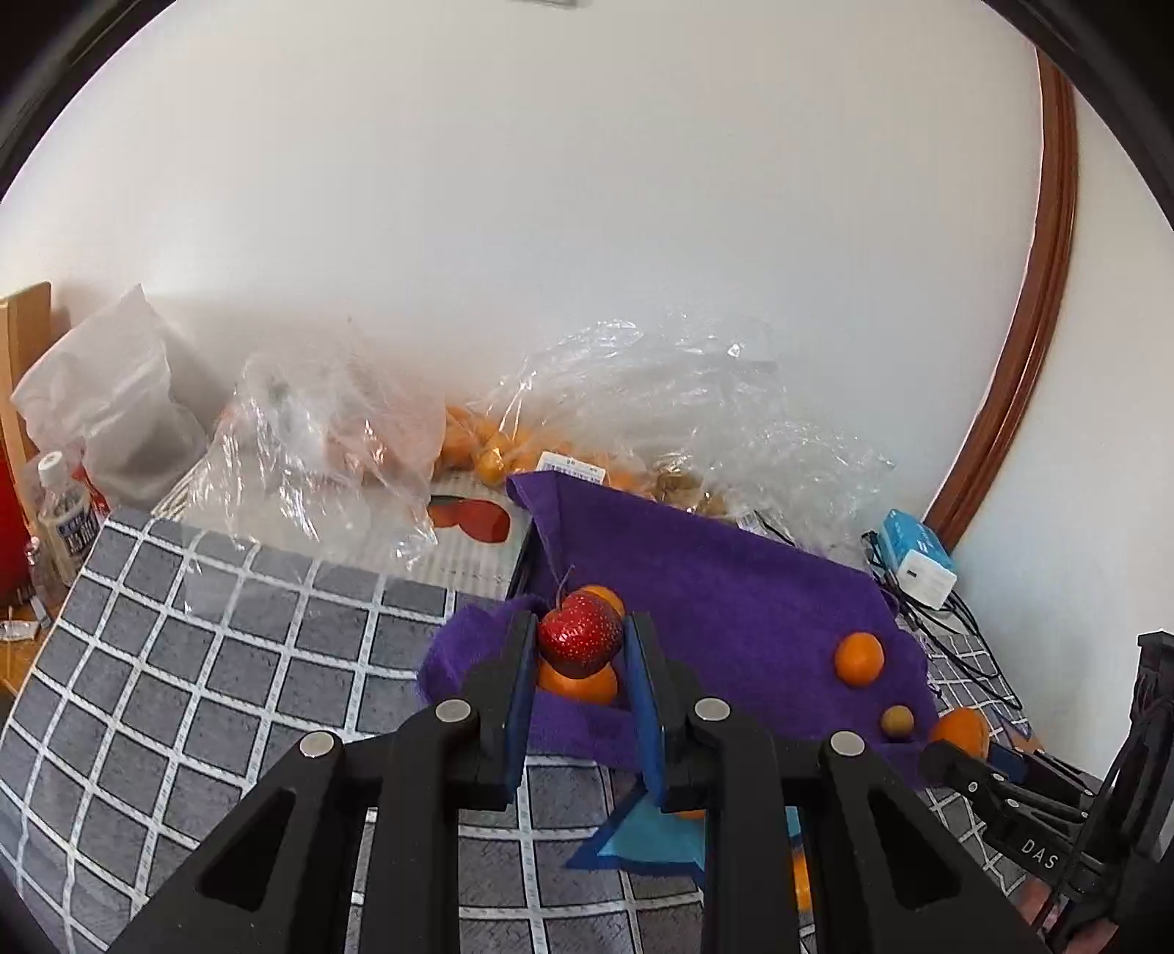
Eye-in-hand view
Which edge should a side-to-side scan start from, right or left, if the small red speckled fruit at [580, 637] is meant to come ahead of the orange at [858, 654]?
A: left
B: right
A
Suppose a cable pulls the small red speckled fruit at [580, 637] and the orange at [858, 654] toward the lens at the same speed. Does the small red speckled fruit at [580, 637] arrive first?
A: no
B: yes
B
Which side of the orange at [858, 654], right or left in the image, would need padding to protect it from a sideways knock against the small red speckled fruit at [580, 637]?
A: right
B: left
B
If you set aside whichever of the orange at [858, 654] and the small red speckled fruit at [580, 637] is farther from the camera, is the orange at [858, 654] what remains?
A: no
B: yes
A
